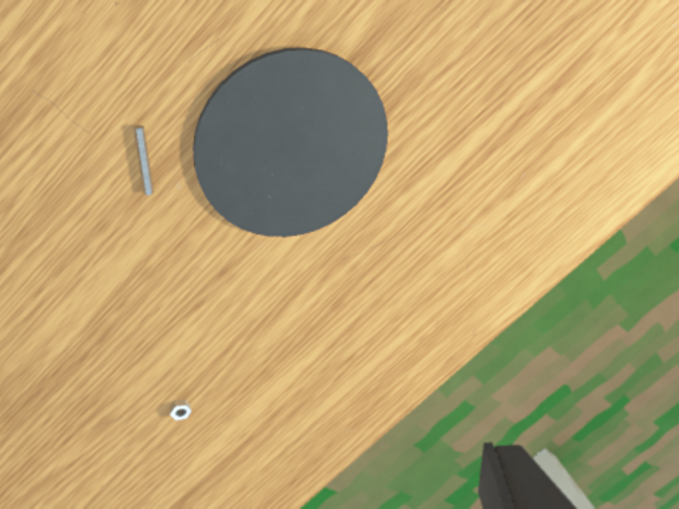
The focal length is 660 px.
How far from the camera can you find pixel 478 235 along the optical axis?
36.4 centimetres

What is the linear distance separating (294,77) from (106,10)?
0.253 ft

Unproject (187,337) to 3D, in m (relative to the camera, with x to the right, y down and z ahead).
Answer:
(-0.077, 0.042, 0.335)

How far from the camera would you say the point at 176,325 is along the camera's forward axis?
32.9 cm

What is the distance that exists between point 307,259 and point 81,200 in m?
0.11

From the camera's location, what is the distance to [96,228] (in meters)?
0.29

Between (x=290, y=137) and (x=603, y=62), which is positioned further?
(x=603, y=62)

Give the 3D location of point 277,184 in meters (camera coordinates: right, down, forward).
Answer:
(-0.028, -0.032, 0.301)

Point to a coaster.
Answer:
[290, 142]

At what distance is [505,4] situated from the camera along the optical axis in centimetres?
29.5

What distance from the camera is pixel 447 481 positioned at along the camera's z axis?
1953mm

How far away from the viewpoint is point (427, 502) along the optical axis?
1979mm

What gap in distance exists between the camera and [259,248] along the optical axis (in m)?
0.32

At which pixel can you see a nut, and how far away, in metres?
(177,412), 0.358 metres

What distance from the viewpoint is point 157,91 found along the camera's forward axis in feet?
0.87

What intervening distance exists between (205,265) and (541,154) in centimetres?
18.1

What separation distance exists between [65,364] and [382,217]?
0.564 feet
